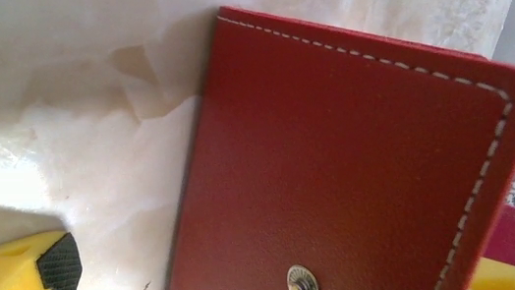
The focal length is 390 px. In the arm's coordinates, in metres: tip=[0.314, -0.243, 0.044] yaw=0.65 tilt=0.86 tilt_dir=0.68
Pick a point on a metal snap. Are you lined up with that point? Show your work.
Metal snap: pixel (304, 286)
Going straight down, the gripper lands at: (224, 252)
Offset right in the picture ≈ 0.002 m
Offset up in the picture ≈ 0.002 m
Picture right, in the arm's axes = (cos(yaw), sin(yaw)) = (cos(0.65), sin(0.65)) = (0.796, 0.605)
Picture up, in the arm's axes = (-sin(yaw), cos(yaw)) = (-0.605, 0.796)
Move = offset right × picture right + offset up × picture up = 0.002 × (0.796, 0.605) + 0.002 × (-0.605, 0.796) = (0.000, 0.003) m
Target = tip + move = (0.314, -0.243) + (0.000, 0.003) = (0.314, -0.240) m
Distance to move = √(0.000² + 0.003²) = 0.003 m
Lined up (within 0.02 m)? 0.003 < 0.02, so yes
